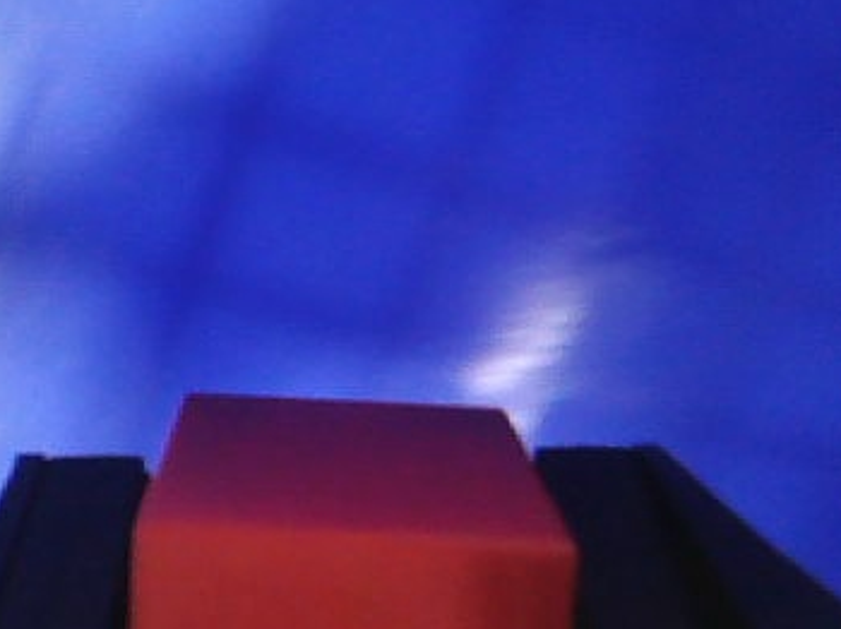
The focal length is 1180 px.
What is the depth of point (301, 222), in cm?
19.2
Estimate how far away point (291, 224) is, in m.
0.192
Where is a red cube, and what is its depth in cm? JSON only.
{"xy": [352, 591], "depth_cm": 8.9}
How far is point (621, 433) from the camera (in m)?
0.213
